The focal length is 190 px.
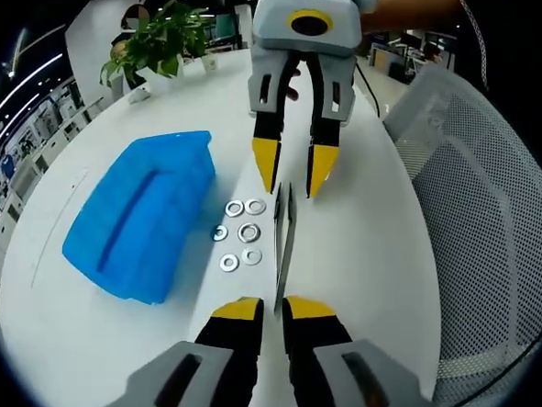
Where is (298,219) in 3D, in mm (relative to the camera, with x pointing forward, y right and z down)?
(168, 24, 14)

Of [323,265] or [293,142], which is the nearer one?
[323,265]

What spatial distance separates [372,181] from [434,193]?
12.0cm

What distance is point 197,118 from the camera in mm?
323

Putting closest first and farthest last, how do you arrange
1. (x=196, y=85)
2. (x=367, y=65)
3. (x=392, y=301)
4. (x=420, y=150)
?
(x=392, y=301)
(x=420, y=150)
(x=196, y=85)
(x=367, y=65)

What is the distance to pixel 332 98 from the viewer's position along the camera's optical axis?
0.130m

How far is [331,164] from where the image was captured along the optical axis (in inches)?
5.76

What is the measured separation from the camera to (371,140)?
24.6 centimetres

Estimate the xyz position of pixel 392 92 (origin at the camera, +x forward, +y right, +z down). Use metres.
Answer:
(2.557, 2.195, -2.031)

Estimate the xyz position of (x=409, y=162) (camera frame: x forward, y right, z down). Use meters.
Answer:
(0.266, 0.238, -0.073)

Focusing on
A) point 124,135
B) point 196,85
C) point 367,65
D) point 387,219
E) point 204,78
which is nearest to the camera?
point 387,219

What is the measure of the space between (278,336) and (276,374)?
0.094 ft

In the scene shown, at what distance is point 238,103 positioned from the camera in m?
0.349

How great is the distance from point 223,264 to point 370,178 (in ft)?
0.572

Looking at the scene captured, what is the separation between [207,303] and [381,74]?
17.692 ft

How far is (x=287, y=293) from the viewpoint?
0.128 m

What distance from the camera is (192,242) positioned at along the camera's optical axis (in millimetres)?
159

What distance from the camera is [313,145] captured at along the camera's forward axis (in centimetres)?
14.2

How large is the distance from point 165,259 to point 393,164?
27.0cm

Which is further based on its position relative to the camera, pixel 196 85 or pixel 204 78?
pixel 204 78

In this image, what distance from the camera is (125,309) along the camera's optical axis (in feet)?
0.380

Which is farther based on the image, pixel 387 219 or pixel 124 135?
pixel 124 135

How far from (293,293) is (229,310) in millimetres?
57
